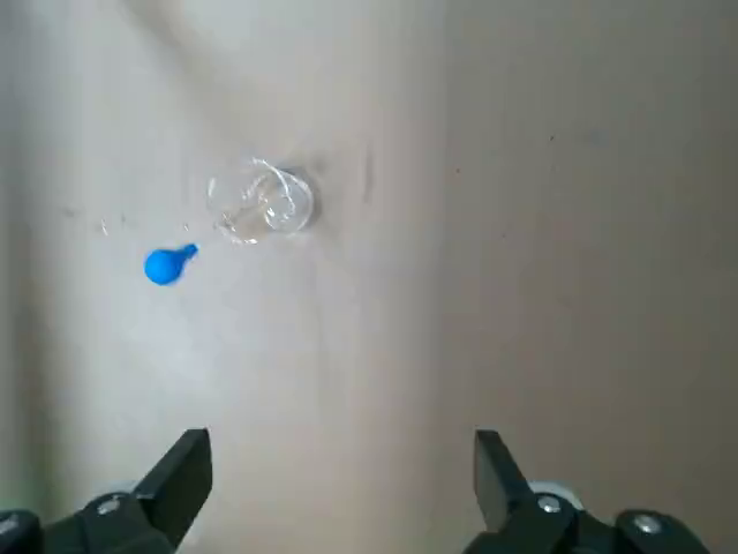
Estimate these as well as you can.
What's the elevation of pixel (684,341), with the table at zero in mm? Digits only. 0
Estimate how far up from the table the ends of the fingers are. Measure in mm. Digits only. 441
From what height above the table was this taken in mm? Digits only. 587
